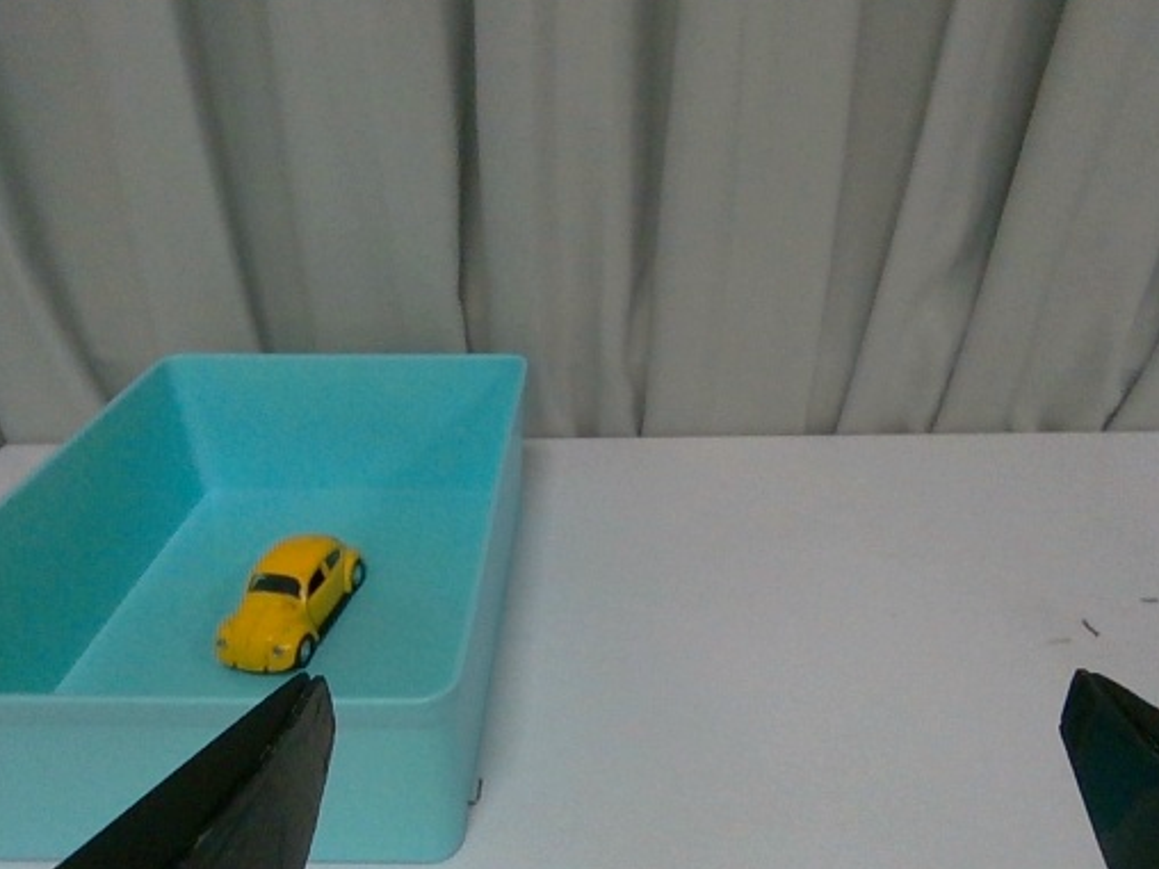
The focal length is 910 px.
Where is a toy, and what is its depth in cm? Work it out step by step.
Location: (306, 578)
Edge pixels: (244, 669), (333, 539)
Apparent size = √((333 − 244)² + (669 − 539)²) = 158 px
Actual size ≈ 7.9 cm
Depth = focal length × actual size ÷ apparent size = 910 × 7.9 ÷ 158 = 45.5 cm
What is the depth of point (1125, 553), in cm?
57.3
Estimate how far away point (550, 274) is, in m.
0.59
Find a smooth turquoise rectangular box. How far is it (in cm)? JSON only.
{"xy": [46, 676], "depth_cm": 44.6}
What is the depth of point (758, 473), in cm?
67.3
